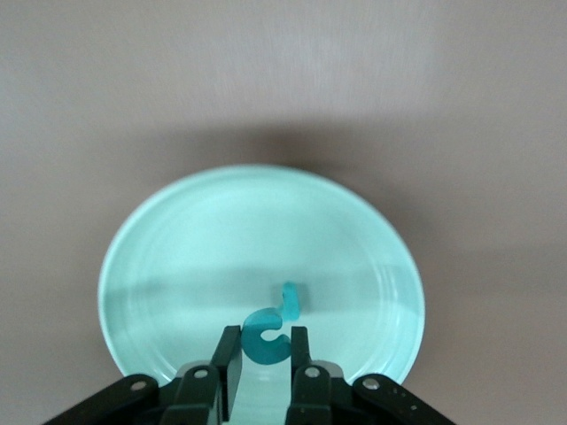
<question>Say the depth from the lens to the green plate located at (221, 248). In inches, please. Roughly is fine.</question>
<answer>Roughly 8in.</answer>
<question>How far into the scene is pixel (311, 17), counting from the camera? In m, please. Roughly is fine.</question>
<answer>I'd say 0.18m.</answer>
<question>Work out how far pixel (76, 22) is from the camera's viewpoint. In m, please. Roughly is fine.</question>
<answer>Roughly 0.18m from the viewpoint.</answer>
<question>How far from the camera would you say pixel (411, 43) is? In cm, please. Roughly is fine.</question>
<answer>It's about 18cm away.</answer>
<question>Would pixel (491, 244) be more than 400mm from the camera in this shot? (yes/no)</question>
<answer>No</answer>
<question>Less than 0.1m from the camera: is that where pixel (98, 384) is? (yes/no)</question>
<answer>No</answer>
